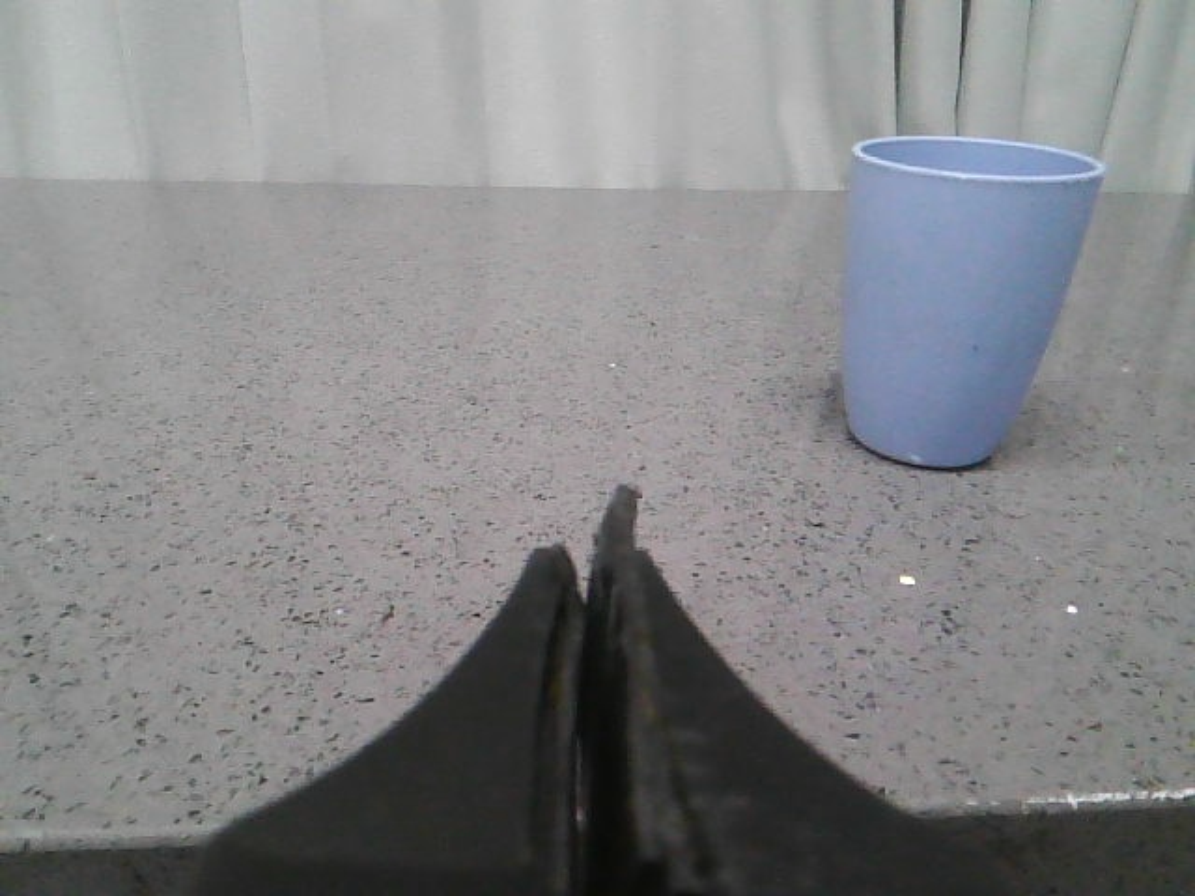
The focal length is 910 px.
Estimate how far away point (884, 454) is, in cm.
33.7
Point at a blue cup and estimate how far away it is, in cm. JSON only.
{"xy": [964, 295], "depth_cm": 29.2}
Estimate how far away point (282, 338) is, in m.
0.434
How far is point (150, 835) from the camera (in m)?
0.184
